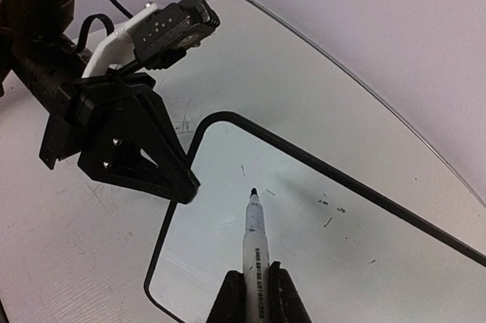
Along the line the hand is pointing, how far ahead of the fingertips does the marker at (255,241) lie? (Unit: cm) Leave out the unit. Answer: 1.5
